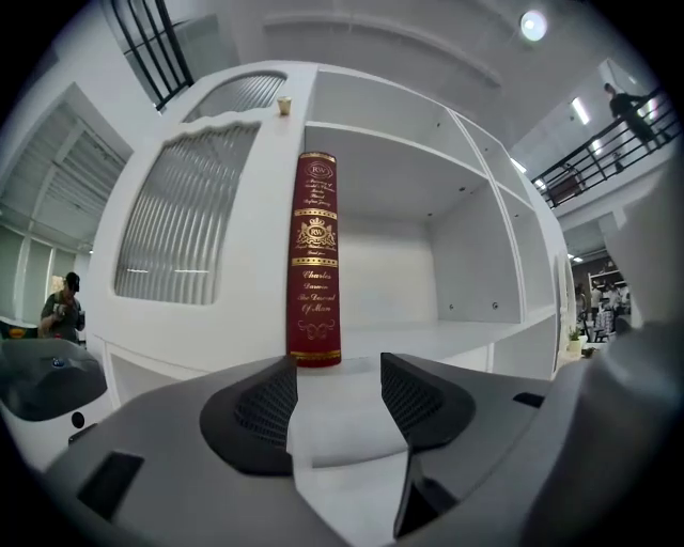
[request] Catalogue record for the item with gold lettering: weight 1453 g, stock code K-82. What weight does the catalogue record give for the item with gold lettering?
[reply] 1453 g
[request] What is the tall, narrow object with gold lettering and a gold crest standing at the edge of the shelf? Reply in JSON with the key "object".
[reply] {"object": "book"}
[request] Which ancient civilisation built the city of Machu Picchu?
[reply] The Inca
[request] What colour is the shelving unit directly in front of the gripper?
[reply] The shelving unit is white.
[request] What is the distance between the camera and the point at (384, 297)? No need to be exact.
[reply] 412mm
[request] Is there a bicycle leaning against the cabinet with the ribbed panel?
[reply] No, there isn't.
